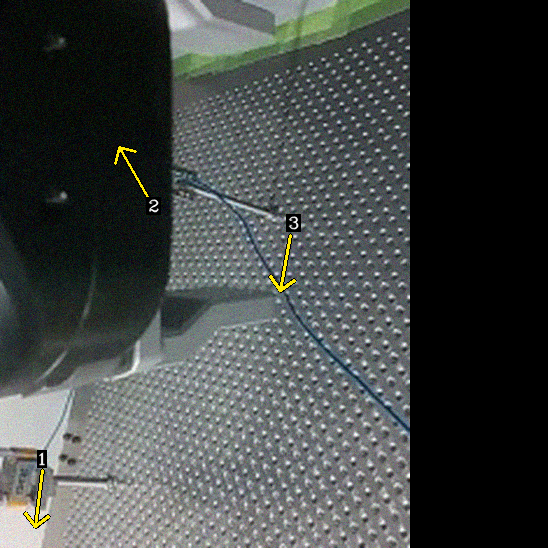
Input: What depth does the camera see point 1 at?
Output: 1332 millimetres
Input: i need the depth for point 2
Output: 92 millimetres
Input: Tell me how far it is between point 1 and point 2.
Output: 1357 millimetres
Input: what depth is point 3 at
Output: 723 millimetres
